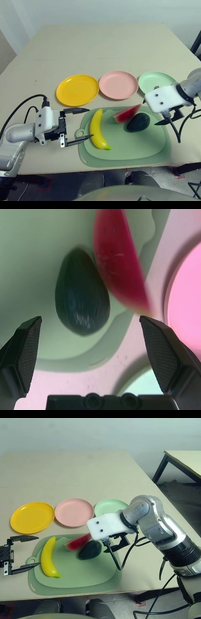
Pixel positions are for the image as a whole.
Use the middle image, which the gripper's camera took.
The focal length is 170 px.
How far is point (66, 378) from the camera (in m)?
0.230
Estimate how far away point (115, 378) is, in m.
0.242
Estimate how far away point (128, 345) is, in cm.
23.7
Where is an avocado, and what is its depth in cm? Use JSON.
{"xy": [82, 299], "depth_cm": 18.0}
